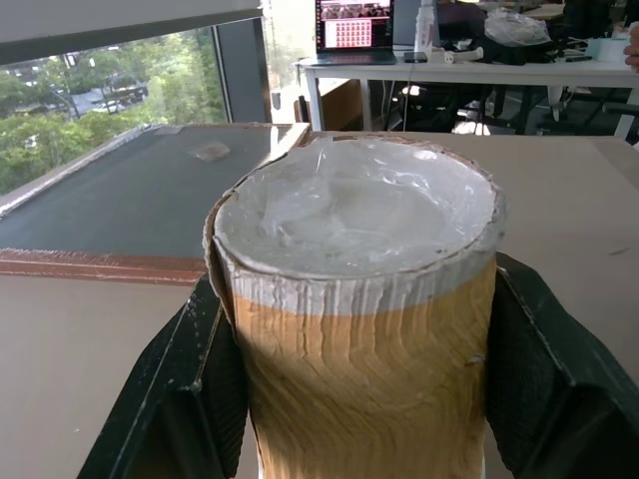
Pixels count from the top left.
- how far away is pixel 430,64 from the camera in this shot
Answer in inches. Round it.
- Roughly 49 in from the viewpoint.
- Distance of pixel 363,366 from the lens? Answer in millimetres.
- 61 mm, roughly.
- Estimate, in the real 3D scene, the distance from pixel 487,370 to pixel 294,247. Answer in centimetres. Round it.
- Just about 4 cm.
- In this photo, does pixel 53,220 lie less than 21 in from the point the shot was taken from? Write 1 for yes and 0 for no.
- 1
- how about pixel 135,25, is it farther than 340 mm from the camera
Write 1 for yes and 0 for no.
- 1
